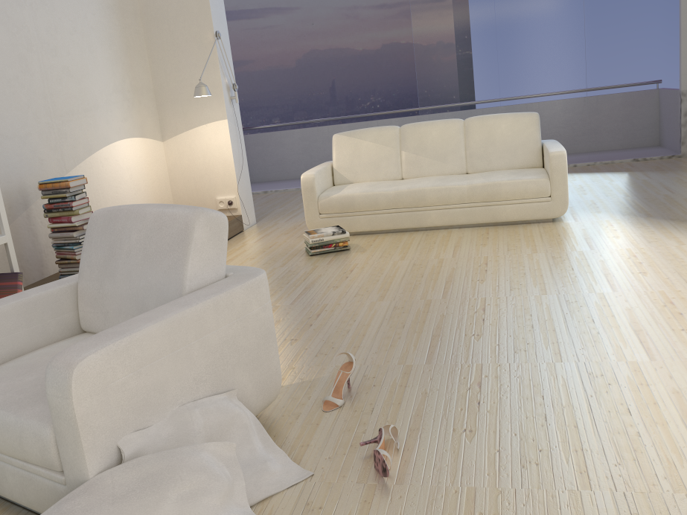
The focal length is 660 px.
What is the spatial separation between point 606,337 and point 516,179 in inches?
99.2

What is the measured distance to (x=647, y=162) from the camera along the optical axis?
7754 millimetres

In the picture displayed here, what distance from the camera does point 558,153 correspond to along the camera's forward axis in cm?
514

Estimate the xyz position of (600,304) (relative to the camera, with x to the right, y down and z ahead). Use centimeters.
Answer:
(129, 23, 335)

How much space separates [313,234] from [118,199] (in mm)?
1808

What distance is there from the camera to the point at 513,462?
207 cm

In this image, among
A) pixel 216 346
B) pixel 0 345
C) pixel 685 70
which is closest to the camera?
pixel 216 346

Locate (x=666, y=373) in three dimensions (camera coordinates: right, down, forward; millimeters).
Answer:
(1226, 439, 2539)

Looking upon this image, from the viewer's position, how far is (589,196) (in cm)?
617

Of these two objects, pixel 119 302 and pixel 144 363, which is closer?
pixel 144 363

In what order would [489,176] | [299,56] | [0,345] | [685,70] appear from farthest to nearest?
[299,56] → [685,70] → [489,176] → [0,345]

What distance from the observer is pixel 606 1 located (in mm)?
7590

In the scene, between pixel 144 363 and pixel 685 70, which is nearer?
pixel 144 363

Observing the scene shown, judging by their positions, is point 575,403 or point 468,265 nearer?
point 575,403

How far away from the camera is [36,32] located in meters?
4.72

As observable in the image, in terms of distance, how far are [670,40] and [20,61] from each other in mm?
6775

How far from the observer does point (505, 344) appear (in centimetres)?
298

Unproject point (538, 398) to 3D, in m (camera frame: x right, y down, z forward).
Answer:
(0.72, 0.52, 2.46)

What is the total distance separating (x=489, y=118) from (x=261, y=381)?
4.12 metres

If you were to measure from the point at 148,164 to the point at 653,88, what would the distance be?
18.9 feet

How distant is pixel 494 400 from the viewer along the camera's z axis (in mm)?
2484

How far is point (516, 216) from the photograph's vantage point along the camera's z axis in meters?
5.31

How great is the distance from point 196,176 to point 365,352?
3901 millimetres
